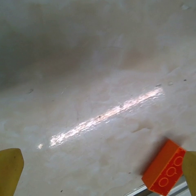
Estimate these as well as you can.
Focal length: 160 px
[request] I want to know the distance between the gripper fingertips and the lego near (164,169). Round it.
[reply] around 13 cm
